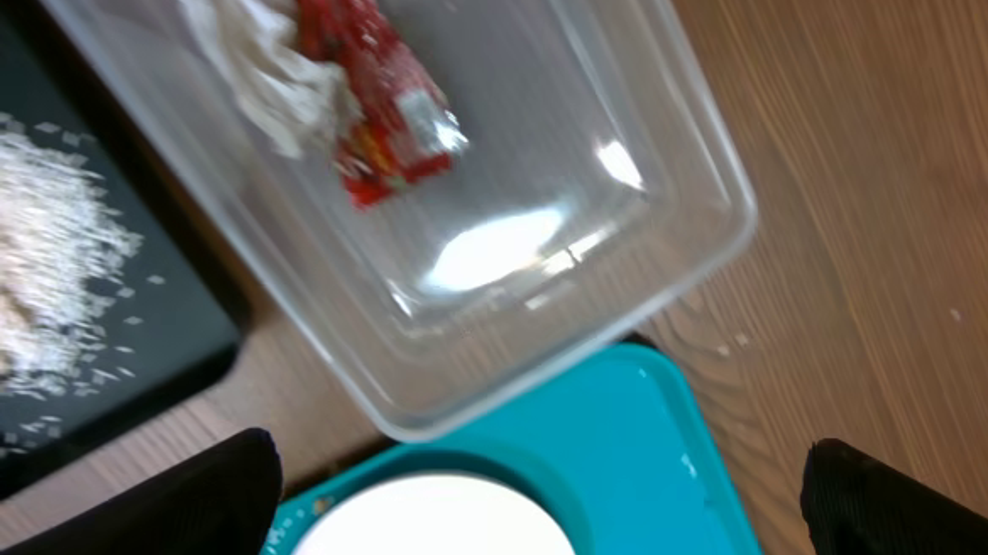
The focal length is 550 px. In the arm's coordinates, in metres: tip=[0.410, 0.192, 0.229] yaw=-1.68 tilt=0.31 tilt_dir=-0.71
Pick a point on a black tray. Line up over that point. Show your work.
Black tray: at (171, 354)
Where the gripper would land: (471, 243)
Offset right in the image ≈ -0.168 m
Offset up in the image ≈ -0.060 m
Image right, in the arm's axes = (cos(yaw), sin(yaw)) = (cos(-1.68), sin(-1.68)) = (-0.109, -0.994)
Image up, in the arm's axes = (-sin(yaw), cos(yaw)) = (0.994, -0.109)
Move = offset right · image right + offset up · image up = -0.168 · (-0.109, -0.994) + (-0.060) · (0.994, -0.109) = (-0.041, 0.174) m
Target = tip + move = (0.410, 0.192) + (-0.041, 0.174) = (0.369, 0.366) m
Length of the move = √((-0.041)² + 0.174²) = 0.179 m
Lined up before the move (within 0.02 m)? 0.179 ≥ 0.02, so no
